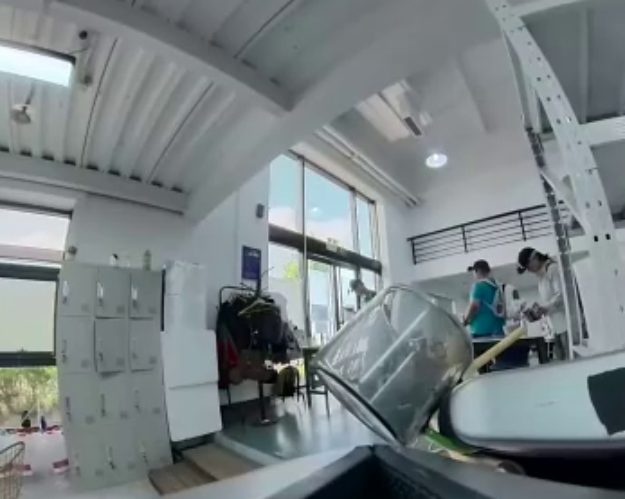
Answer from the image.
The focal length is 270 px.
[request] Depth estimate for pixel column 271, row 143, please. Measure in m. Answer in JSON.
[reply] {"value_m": 2.23}
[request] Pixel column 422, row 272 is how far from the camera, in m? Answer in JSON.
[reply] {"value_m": 6.70}
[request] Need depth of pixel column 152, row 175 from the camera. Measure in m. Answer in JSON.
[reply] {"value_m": 2.85}
